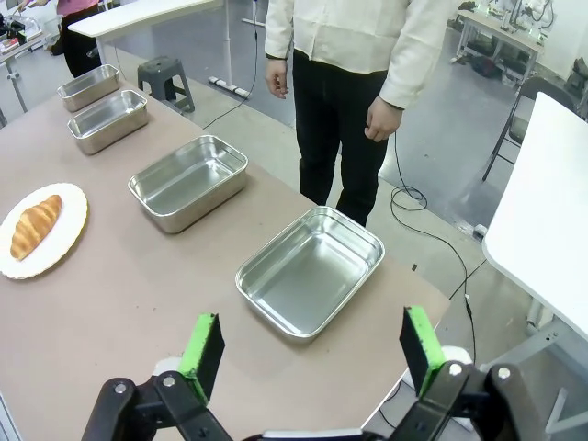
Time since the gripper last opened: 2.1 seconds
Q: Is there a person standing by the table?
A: Yes, someone is standing at the far side of the table.
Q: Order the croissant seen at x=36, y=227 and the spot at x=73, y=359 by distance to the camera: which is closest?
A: Closer: the spot at x=73, y=359
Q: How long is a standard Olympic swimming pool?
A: A standard Olympic swimming pool is 50 metres long.
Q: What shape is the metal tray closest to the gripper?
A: It is rectangular with rounded corners.
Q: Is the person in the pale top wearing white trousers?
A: No, the trousers are black.
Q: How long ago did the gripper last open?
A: 2.1 seconds ago
